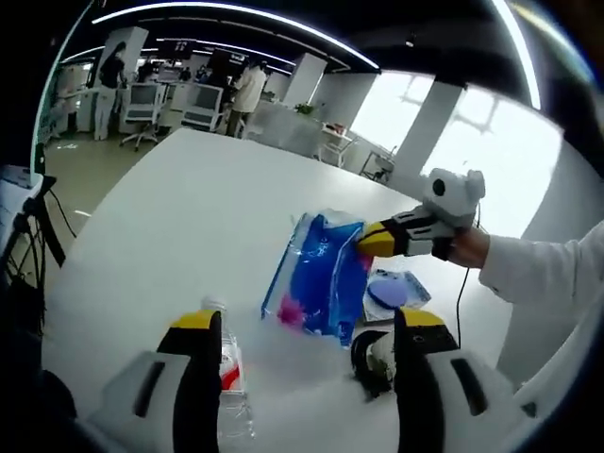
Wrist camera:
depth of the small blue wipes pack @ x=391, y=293 37.1 centimetres
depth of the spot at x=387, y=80 327.5 centimetres
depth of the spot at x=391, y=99 320.4 centimetres
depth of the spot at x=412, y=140 268.4 centimetres
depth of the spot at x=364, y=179 112.4 centimetres
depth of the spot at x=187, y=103 174.3 centimetres
